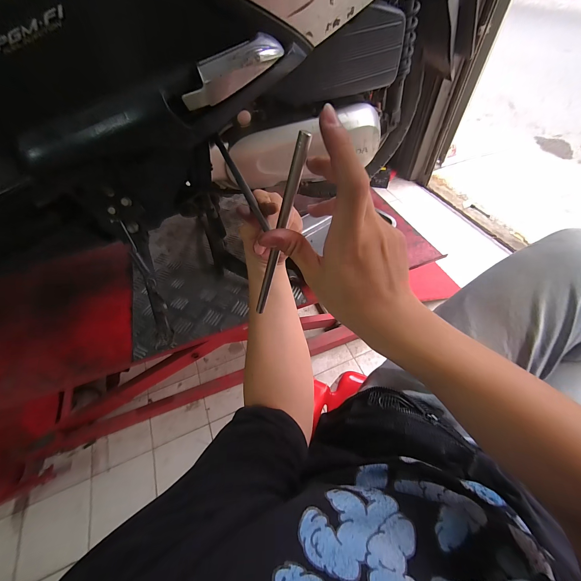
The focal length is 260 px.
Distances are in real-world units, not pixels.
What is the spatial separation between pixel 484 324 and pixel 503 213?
185.1cm

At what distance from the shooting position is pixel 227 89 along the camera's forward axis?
348mm

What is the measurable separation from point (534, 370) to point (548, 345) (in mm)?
39

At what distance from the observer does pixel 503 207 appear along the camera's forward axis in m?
1.798

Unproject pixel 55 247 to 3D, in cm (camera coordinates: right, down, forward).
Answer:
(-38.5, -7.0, 43.3)

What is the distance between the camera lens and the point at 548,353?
0.370 meters

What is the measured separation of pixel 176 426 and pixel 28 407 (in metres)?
0.453

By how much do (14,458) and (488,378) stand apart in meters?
1.345

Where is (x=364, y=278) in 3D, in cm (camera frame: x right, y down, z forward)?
(5.4, -0.9, 19.4)

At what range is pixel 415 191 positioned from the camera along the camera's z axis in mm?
1835

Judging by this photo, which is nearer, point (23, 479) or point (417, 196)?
point (23, 479)

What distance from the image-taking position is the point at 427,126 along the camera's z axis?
5.267 feet

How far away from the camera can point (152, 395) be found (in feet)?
3.399

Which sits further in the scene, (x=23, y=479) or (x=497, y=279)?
(x=23, y=479)

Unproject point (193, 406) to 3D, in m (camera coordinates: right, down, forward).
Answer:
(-0.370, 0.443, 1.006)

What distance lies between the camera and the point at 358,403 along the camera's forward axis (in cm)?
38.2

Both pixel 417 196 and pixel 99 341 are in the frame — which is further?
pixel 417 196

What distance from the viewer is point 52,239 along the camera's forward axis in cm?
42.5

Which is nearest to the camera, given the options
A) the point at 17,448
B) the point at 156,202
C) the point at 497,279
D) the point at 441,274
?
the point at 497,279

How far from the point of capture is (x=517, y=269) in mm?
386

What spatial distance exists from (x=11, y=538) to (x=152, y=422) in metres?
0.479

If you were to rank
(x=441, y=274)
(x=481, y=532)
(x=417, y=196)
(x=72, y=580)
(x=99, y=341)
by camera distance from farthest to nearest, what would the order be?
(x=417, y=196) > (x=441, y=274) > (x=99, y=341) > (x=481, y=532) > (x=72, y=580)

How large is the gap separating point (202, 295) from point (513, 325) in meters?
0.607
